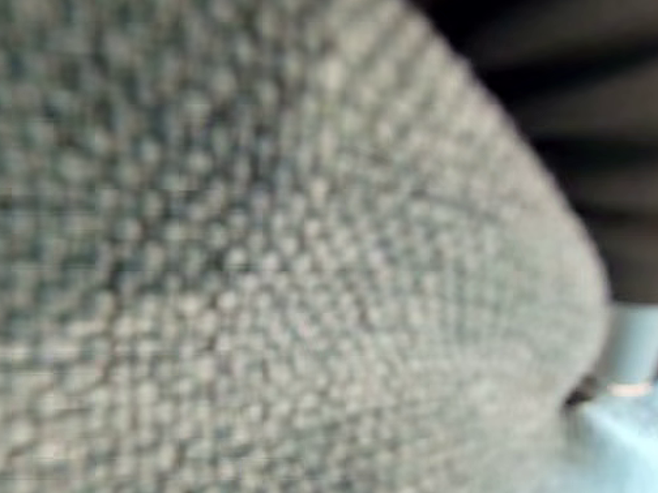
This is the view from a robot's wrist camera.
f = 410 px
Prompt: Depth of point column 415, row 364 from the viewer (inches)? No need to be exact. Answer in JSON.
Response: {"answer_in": 2}

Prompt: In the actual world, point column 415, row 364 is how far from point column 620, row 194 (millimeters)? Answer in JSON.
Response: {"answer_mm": 40}

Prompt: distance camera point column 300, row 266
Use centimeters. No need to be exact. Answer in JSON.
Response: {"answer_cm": 6}

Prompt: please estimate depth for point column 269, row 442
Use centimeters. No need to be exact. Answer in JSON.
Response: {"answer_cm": 7}

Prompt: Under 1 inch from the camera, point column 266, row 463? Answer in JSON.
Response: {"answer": false}

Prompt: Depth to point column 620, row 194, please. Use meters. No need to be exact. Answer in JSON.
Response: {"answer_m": 0.06}

